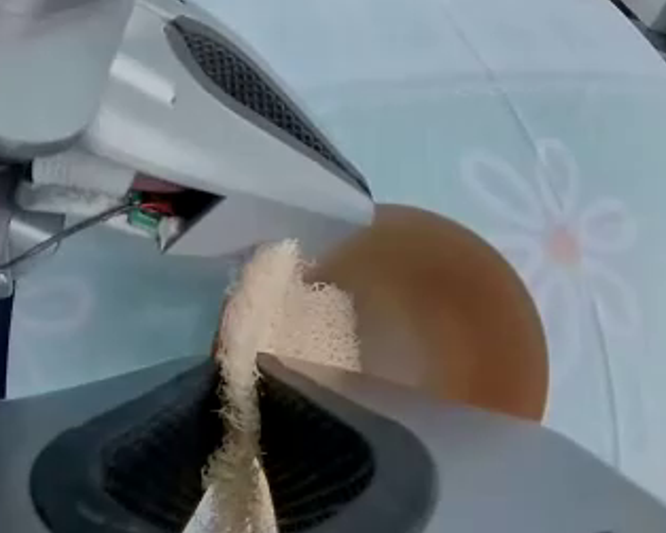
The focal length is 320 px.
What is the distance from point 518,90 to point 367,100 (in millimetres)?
128

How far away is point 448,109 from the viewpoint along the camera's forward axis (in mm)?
214

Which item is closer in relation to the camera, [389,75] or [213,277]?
[213,277]

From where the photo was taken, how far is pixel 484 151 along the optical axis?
0.679 feet

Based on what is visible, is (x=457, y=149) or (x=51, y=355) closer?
(x=51, y=355)

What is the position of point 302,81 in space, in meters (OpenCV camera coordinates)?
(-0.018, -0.137, 0.213)

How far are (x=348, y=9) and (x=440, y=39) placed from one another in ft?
0.29

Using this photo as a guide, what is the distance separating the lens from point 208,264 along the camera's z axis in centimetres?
17.2

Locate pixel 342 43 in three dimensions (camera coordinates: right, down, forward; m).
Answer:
(0.017, -0.181, 0.227)

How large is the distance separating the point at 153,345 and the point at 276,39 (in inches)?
10.03

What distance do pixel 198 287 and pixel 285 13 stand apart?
0.26 metres

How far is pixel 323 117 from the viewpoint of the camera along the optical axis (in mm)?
205

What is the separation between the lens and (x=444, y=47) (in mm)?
233

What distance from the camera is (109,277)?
164mm

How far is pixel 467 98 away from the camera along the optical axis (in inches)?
8.60

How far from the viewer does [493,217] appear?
19.5 cm

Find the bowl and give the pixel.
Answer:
[461,315]
